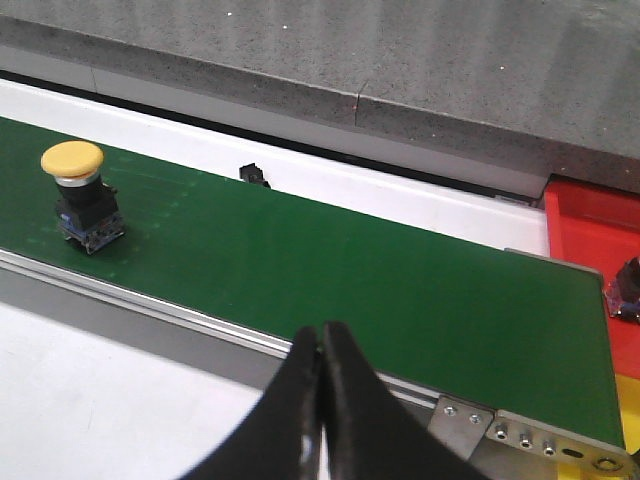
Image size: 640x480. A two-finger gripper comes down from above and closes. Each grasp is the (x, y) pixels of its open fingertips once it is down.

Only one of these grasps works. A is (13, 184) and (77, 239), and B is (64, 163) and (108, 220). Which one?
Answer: B

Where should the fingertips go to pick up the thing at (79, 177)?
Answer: [[17, 214], [140, 172]]

